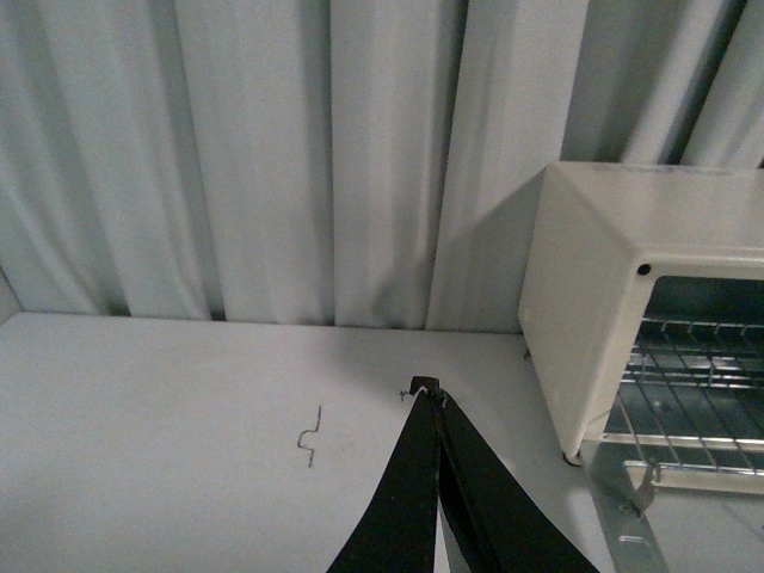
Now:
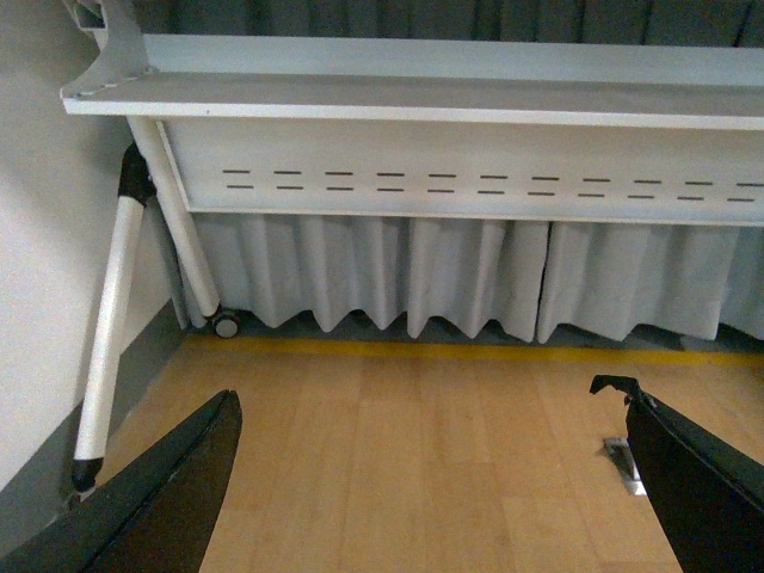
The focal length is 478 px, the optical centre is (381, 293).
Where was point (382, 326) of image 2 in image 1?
hidden
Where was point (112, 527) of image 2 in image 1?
on the gripper
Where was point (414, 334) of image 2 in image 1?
hidden
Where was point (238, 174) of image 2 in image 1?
hidden
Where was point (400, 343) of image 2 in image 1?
hidden
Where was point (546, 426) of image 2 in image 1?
hidden
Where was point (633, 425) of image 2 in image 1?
on the gripper
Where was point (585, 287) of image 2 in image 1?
hidden
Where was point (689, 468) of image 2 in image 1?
on the gripper
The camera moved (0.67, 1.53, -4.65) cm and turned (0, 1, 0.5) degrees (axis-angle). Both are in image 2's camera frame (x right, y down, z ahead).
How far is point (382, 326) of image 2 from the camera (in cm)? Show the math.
In image 1: hidden, so can't triangulate
Depth ~ 99.8 cm
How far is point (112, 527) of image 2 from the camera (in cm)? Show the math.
In image 1: it moves with the camera, so can't triangulate
Depth ~ 6.3 cm
